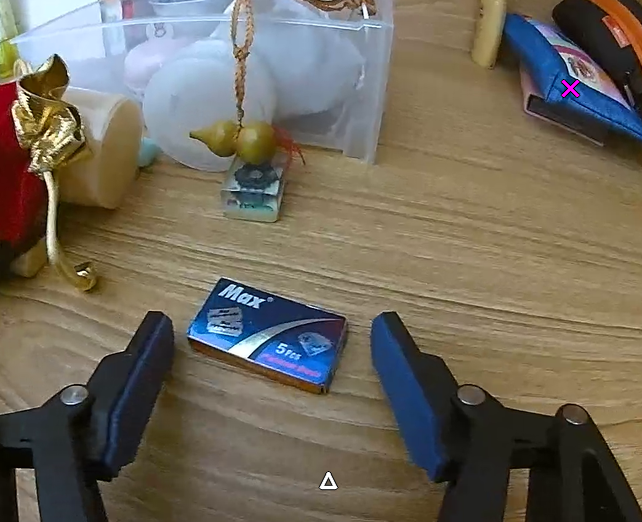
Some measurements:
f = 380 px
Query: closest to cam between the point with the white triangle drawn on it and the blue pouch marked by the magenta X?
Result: point with the white triangle drawn on it
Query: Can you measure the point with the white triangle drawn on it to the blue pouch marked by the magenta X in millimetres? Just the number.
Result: 277
